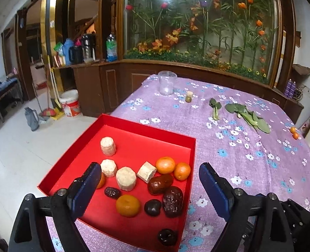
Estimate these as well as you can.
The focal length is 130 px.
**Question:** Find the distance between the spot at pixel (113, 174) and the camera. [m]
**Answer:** 0.221 meters

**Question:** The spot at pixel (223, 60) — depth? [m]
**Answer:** 1.180 meters

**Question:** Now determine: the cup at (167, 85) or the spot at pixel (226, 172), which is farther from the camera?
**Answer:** the cup at (167, 85)

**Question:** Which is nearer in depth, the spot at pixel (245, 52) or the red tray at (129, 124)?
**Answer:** the red tray at (129, 124)

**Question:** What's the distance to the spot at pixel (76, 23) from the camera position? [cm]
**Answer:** 133.6 centimeters

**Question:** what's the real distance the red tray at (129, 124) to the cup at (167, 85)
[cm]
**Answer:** 27.6 centimeters

